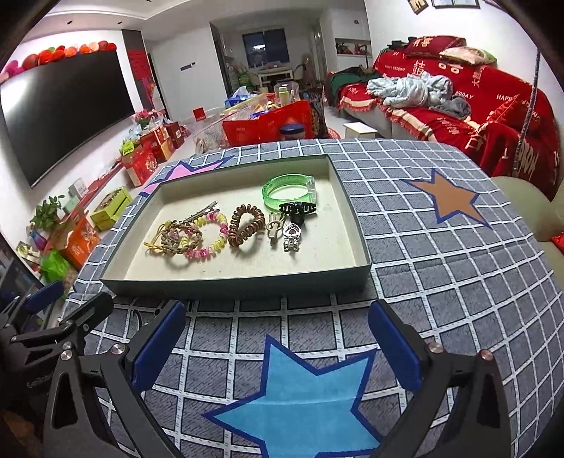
point-to-point distance the surface at x=317, y=101–the shallow grey tray located at x=226, y=284 (cm): 93.9
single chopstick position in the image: can't see any single chopstick
grey checked cloth position in the image: x=441, y=268
